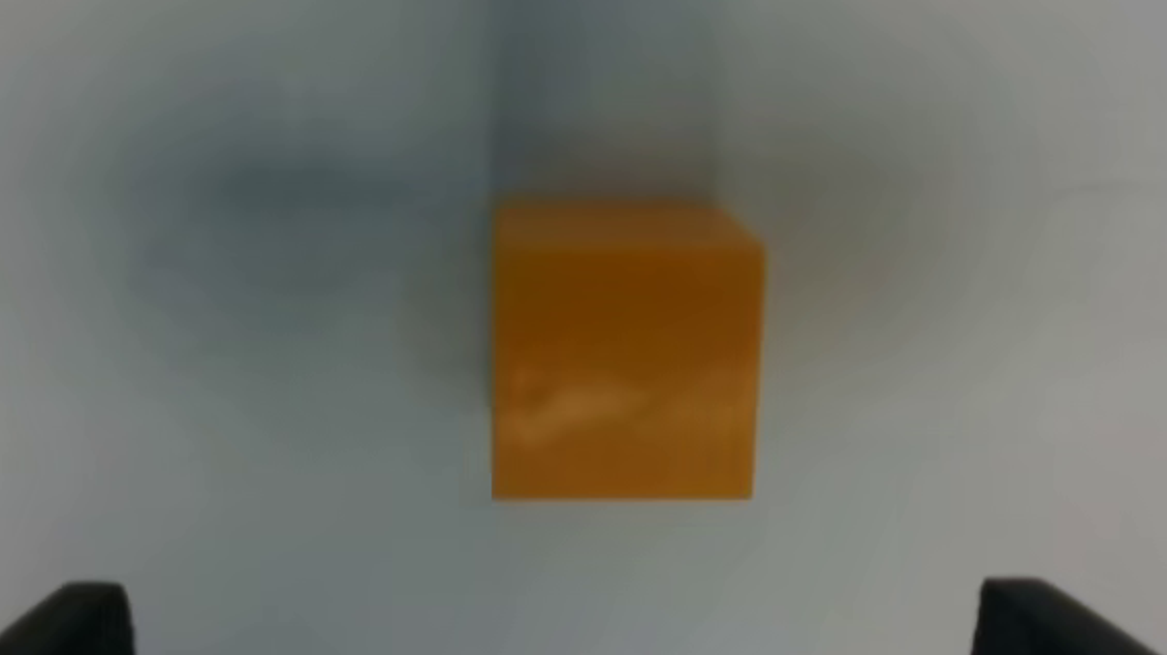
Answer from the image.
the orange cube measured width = 0.040 metres
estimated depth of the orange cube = 0.183 metres
